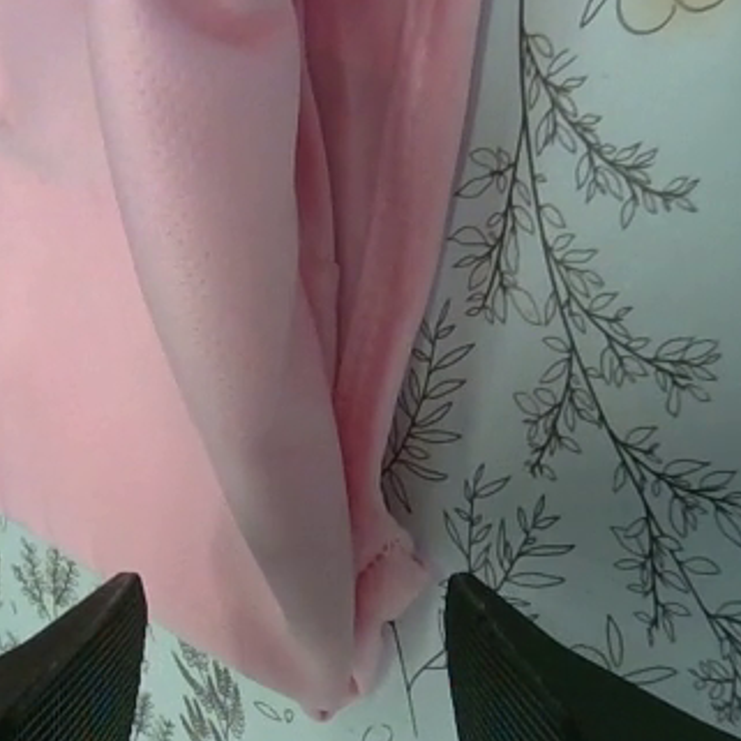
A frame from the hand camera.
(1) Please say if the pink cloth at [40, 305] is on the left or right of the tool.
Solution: Left
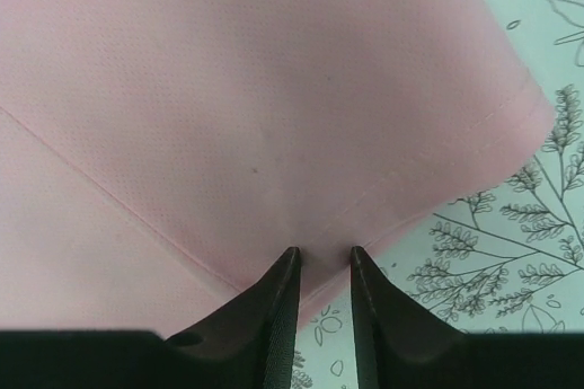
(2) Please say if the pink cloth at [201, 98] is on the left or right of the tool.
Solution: Left
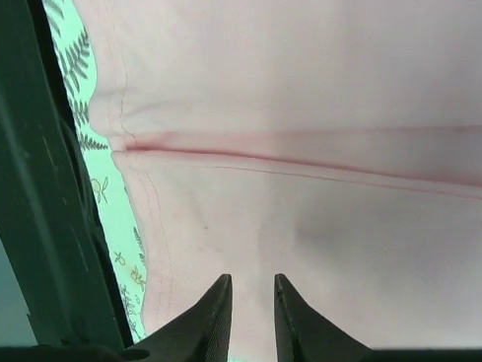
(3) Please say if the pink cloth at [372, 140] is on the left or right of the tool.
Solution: Right
